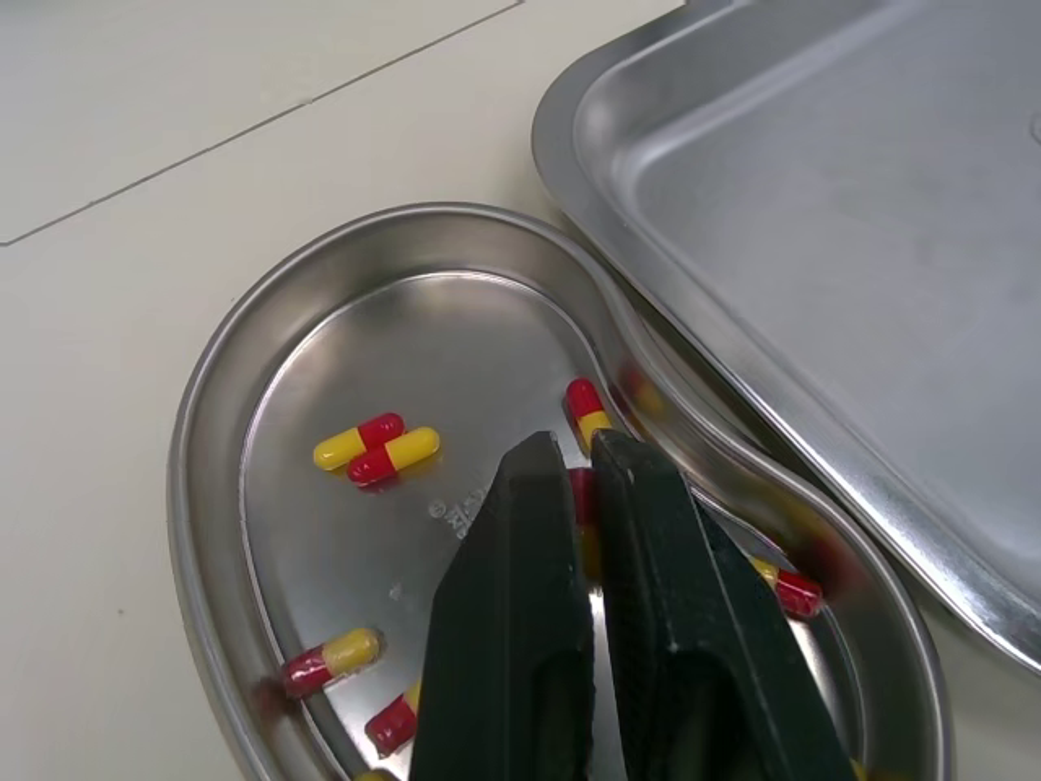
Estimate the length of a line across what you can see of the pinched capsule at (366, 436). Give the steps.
True size ~ 2.3 cm
Opposite edges: (314, 462), (402, 419)
Apparent size = sqrt((402 - 314)**2 + (462 - 419)**2) = 98 px
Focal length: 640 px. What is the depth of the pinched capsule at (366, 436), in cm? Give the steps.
Depth = focal length * true size / apparent size = 640 * 2.3 / 98 = 15.0 cm
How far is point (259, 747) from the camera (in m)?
0.112
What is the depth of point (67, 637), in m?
0.143
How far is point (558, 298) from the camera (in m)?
0.167
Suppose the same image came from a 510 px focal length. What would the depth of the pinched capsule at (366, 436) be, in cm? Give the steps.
Depth = focal length * true size / apparent size = 510 * 2.3 / 98 = 12.0 cm
